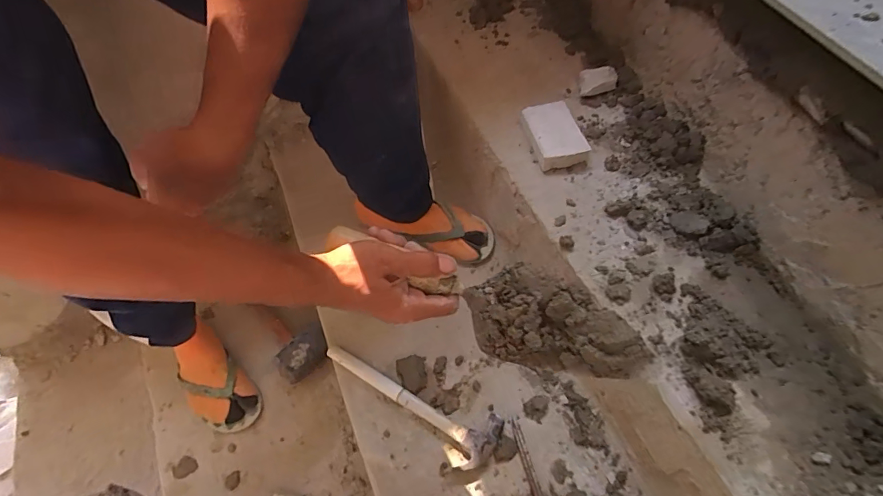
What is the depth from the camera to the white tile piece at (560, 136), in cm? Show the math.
Edges: (544, 103), (569, 167)
True span parallel to the image plane ≈ 11.3 cm
Apparent span = √((569 − 544)² + (167 − 103)²) = 69 px
Focal length ≈ 440 px
Distance = focal length × true span / apparent span = 440 × 11.3 / 69 = 72.1 cm
